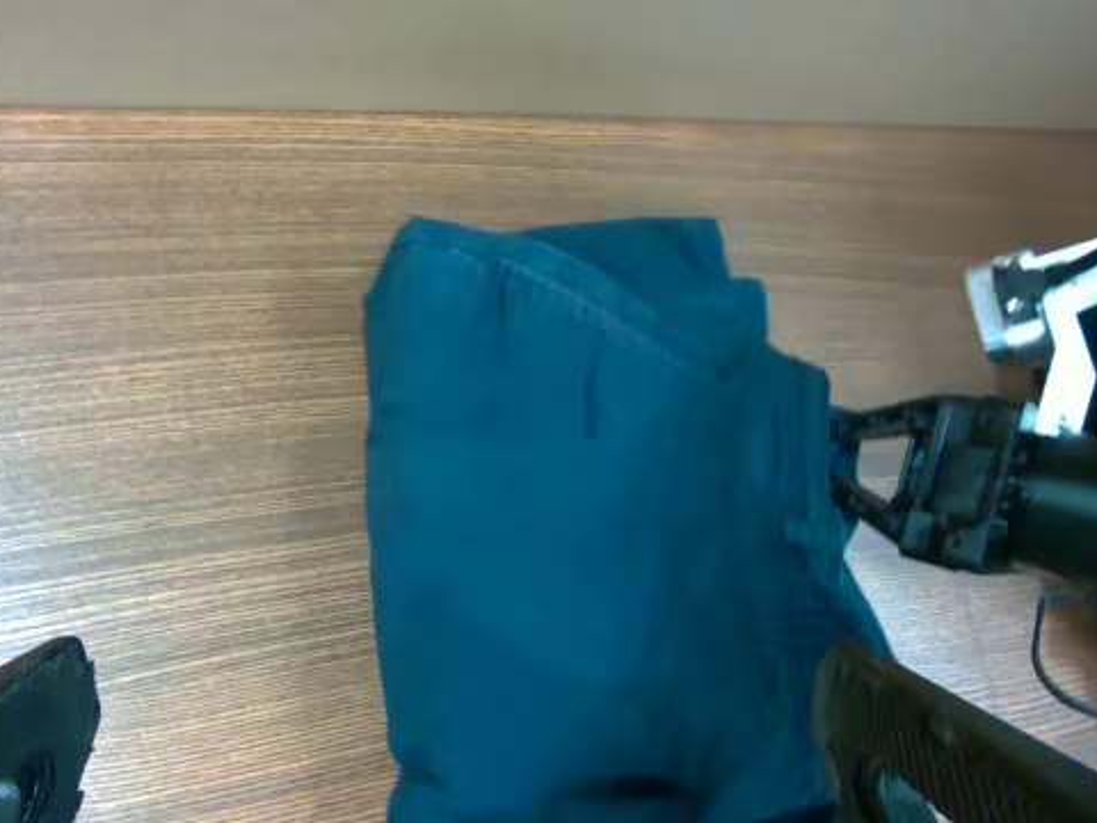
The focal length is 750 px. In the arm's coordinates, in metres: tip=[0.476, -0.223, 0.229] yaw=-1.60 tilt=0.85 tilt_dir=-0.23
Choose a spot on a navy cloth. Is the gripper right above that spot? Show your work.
Navy cloth: pixel (583, 700)
Going straight down, the gripper lands at: (329, 690)
Error right in the image ≈ 0.105 m
Error up in the image ≈ -0.003 m
Image right, in the arm's axes = (cos(yaw), sin(yaw)) = (cos(-1.60), sin(-1.60)) = (-0.029, -1.000)
Image up, in the arm's axes = (-sin(yaw), cos(yaw)) = (1.000, -0.029)
Move = error right · image right + error up · image up = 0.105 · (-0.029, -1.000) + (-0.003) · (1.000, -0.029) = (-0.006, -0.105) m
New position = tip + move = (0.476, -0.223) + (-0.006, -0.105) = (0.470, -0.328) m
Length of the move = √((-0.006)² + (-0.105)²) = 0.105 m
Lined up (within 0.02 m)? 0.105 ≥ 0.02, so no
